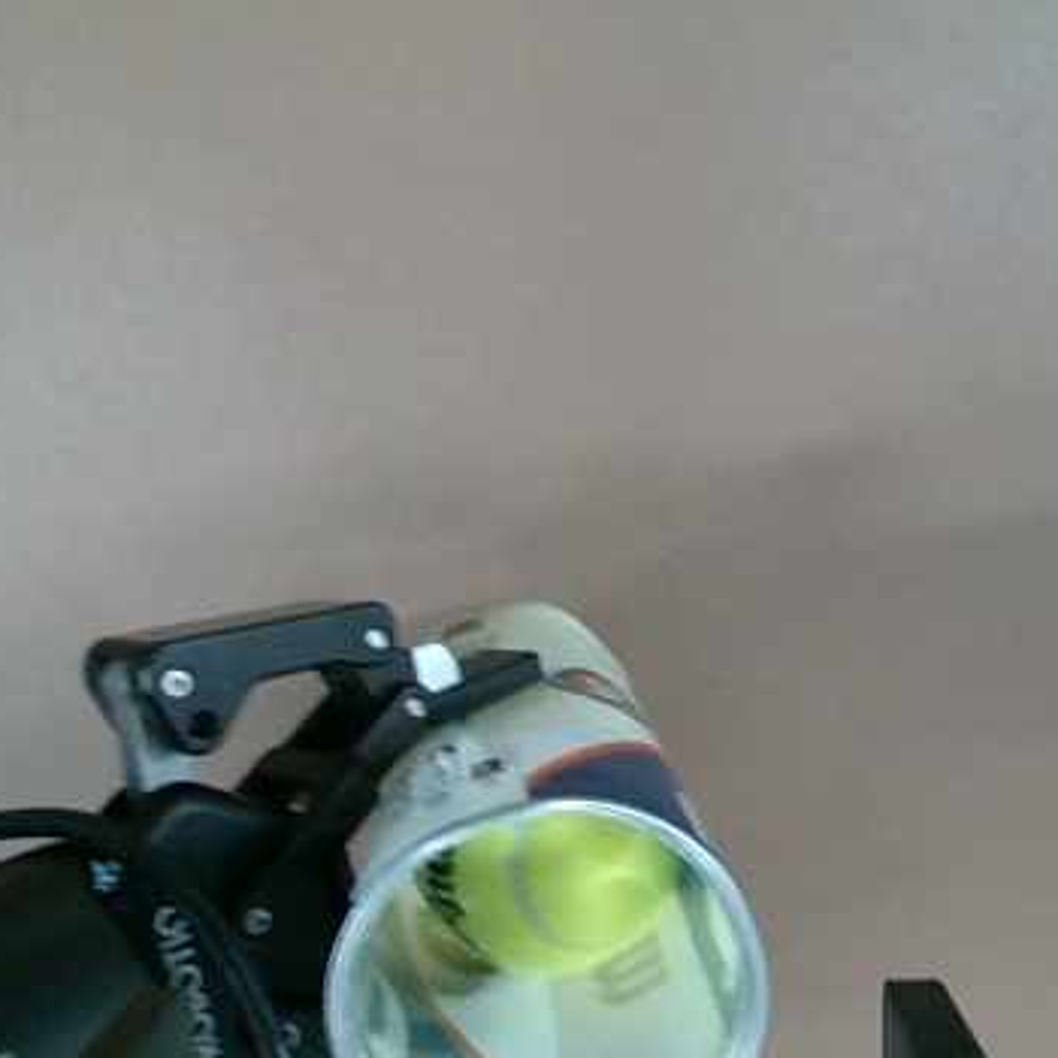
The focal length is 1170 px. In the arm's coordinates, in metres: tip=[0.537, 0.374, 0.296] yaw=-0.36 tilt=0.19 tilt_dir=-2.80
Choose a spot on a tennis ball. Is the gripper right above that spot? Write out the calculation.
Tennis ball: at (545, 893)
Where the gripper would land: (604, 817)
Error right in the image ~ -0.012 m
Error up in the image ~ -0.017 m
Image right, in the arm's axes = (cos(yaw), sin(yaw)) = (cos(-0.36), sin(-0.36)) = (0.936, -0.352)
Image up, in the arm's axes = (-sin(yaw), cos(yaw)) = (0.352, 0.936)
Move = error right * image right + error up * image up = -0.012 * (0.936, -0.352) + (-0.017) * (0.352, 0.936) = (-0.017, -0.012) m
Goal = tip + move = (0.537, 0.374) + (-0.017, -0.012) = (0.520, 0.362) m
Length of the move = sqrt((-0.017)**2 + (-0.012)**2) = 0.021 m
Lined up (within 0.02 m)? 0.021 >= 0.02, so no
